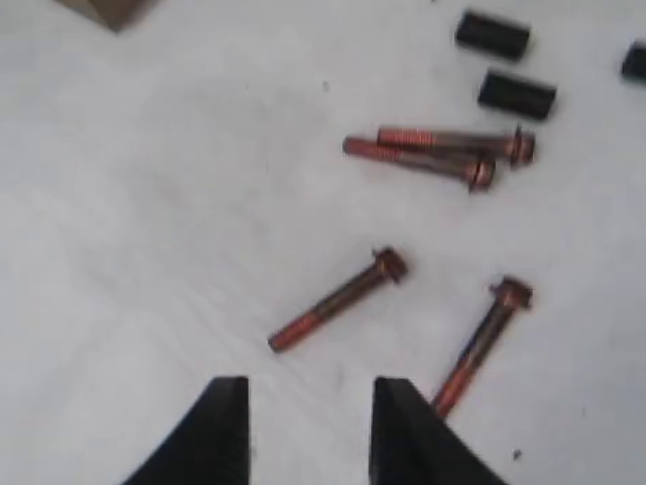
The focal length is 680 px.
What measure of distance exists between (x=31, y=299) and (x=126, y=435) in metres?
0.089

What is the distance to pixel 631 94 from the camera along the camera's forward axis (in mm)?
361

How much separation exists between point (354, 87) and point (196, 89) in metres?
0.088

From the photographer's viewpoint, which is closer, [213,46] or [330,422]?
[330,422]

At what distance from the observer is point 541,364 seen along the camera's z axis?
320mm

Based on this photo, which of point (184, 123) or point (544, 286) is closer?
point (544, 286)

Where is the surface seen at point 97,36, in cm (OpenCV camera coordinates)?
(-13.2, -12.0, 39.8)

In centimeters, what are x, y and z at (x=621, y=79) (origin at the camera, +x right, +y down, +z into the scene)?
(15.7, -8.6, 36.5)

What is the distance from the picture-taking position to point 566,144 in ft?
1.165

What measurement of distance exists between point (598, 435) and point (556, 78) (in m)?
0.183

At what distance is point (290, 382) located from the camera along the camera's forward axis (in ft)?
1.073

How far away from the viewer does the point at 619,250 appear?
335 millimetres

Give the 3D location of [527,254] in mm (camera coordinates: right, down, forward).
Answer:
(100, 6, 338)

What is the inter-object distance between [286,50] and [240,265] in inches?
5.07

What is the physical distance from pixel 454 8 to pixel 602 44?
0.266 ft

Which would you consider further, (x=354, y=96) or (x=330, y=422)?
(x=354, y=96)

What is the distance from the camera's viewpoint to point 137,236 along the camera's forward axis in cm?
35.7

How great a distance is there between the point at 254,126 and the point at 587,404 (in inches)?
8.51

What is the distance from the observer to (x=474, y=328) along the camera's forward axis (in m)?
0.328

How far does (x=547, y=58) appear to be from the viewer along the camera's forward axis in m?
0.372

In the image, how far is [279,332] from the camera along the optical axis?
0.329 m
